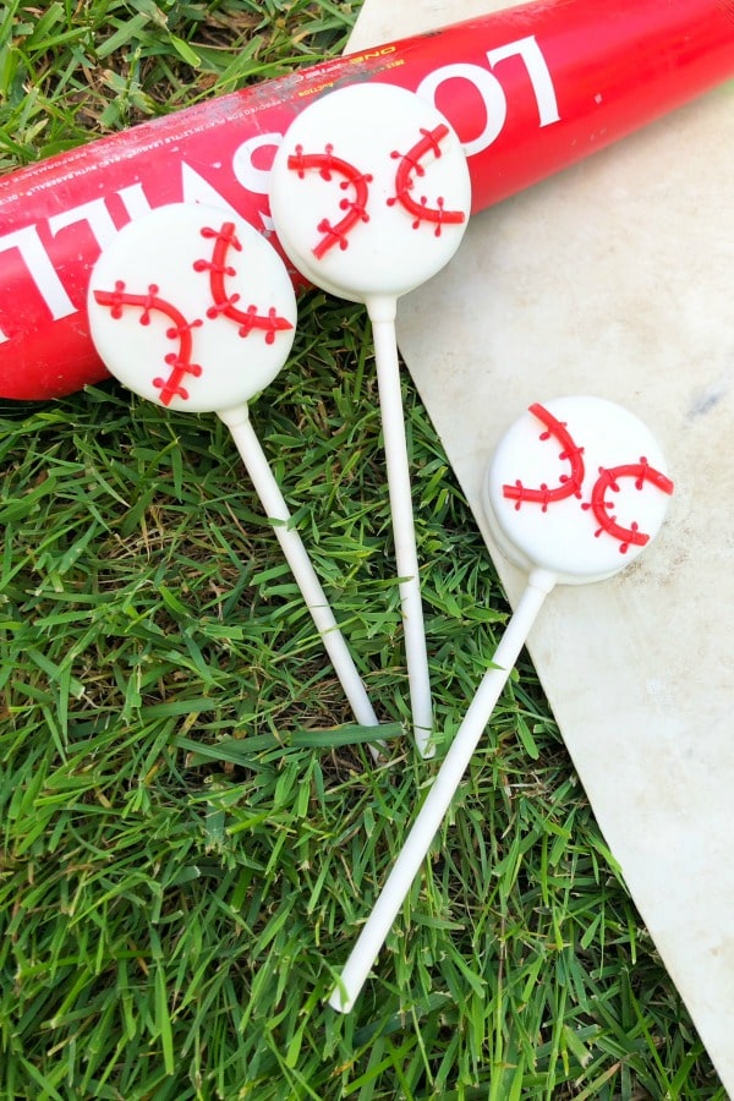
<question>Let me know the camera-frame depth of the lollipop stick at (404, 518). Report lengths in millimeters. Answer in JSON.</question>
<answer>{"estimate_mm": 343}</answer>
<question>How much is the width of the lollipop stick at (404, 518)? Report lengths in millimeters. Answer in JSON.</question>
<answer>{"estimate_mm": 5}</answer>
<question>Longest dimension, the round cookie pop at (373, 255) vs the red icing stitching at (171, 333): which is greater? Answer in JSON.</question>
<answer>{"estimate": "round cookie pop"}</answer>
